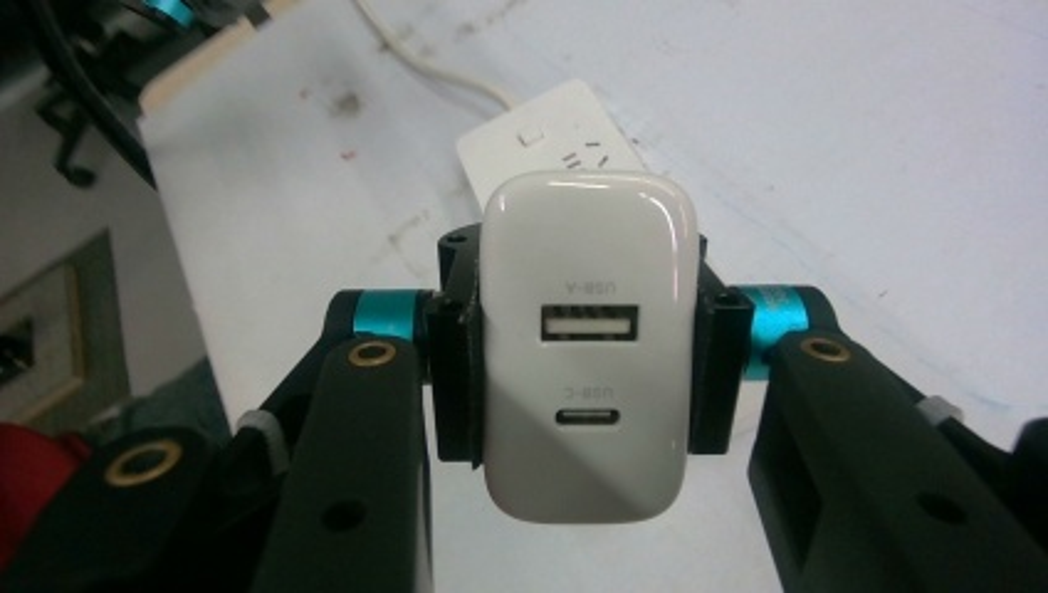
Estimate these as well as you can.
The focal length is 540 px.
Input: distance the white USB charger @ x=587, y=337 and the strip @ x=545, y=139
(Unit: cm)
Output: ~23.5 cm
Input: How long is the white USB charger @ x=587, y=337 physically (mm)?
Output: ~59 mm
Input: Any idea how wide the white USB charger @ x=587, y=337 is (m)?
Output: ~0.033 m
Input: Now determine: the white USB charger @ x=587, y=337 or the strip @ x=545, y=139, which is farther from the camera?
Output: the strip
